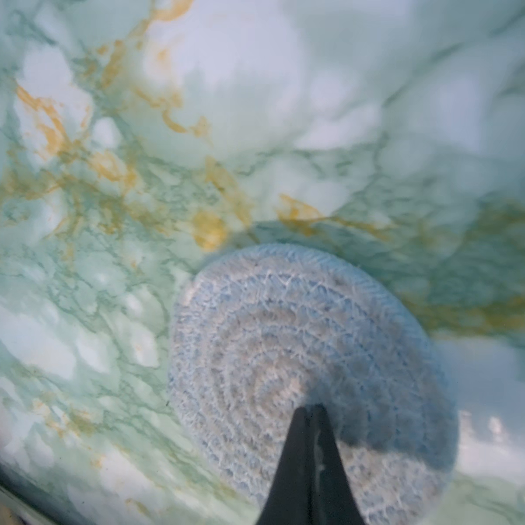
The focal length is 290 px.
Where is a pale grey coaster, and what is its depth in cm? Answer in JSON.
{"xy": [292, 332], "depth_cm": 9.1}
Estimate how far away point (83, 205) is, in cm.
12.5
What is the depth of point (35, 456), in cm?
22.0
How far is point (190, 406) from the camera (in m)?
0.12
